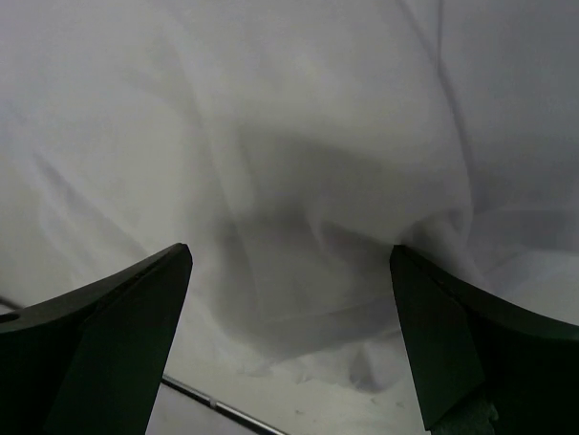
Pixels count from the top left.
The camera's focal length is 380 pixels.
Q1. Would the hand remain short of the white cloth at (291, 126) following a 2 centimetres forward move along its axis?
A1. Yes

Q2. Is the gripper's aim off the white cloth by no more than 2 centimetres?
A2. No

